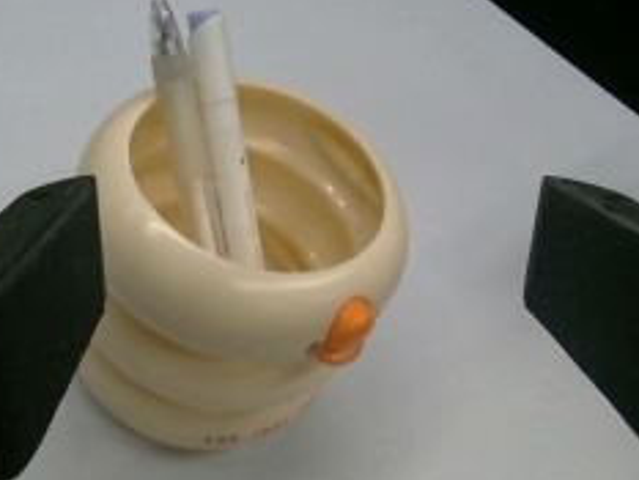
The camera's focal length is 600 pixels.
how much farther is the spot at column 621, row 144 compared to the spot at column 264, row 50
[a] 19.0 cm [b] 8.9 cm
b
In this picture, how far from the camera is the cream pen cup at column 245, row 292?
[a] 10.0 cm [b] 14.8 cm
b
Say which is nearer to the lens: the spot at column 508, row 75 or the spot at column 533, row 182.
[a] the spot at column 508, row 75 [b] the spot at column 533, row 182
b
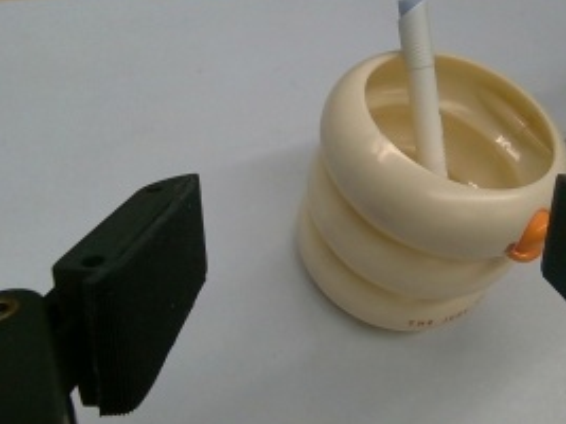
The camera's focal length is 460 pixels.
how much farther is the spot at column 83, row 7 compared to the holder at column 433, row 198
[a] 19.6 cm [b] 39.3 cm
a
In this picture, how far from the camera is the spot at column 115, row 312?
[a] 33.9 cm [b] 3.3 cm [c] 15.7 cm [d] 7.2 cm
d
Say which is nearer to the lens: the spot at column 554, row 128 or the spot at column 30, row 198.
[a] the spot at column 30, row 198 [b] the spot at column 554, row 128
b
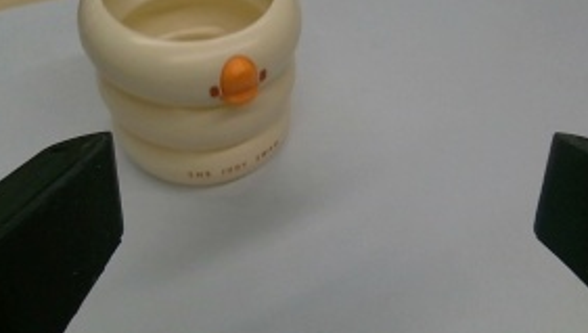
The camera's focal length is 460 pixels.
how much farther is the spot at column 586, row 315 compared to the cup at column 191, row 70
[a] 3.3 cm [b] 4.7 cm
b
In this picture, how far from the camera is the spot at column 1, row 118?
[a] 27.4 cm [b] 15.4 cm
a
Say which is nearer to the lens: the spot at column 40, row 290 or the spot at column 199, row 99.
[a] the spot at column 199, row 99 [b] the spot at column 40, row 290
b
